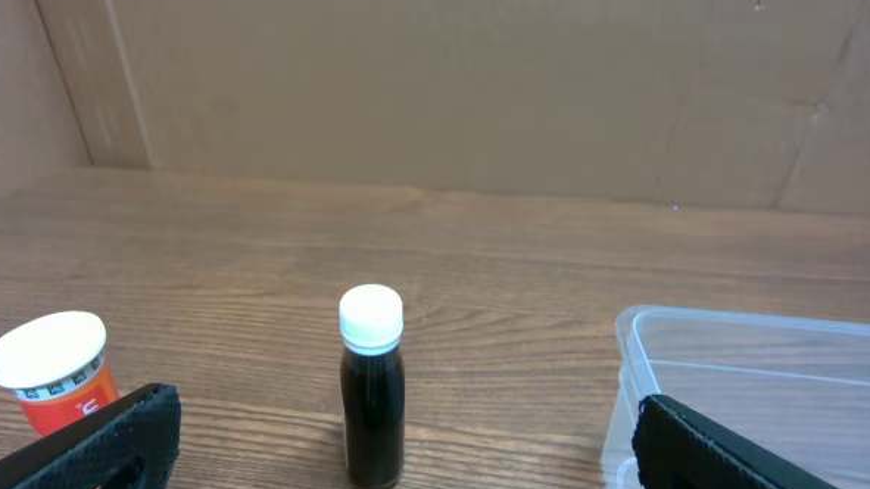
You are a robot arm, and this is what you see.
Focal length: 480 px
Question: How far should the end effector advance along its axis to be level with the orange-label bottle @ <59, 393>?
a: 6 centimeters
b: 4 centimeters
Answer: a

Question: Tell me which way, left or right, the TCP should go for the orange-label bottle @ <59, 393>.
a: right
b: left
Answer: b

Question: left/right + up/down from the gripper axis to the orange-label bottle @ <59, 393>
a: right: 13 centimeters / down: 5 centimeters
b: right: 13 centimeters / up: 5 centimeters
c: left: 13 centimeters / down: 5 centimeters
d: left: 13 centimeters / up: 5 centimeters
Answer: c

